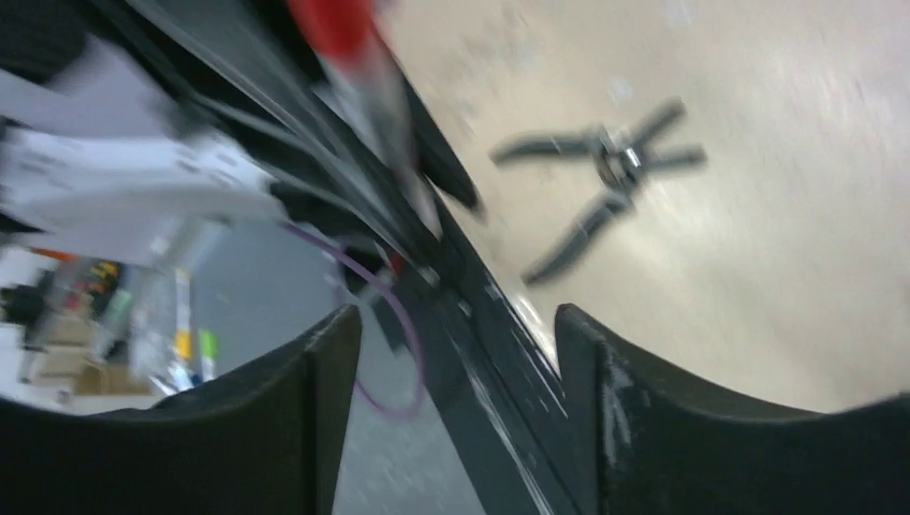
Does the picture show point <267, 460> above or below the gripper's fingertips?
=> Point <267, 460> appears below the gripper's fingertips in the picture.
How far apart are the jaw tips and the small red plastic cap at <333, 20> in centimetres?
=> The fingertips are 10.2cm from the small red plastic cap at <333, 20>.
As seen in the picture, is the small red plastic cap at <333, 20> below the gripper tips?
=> No.
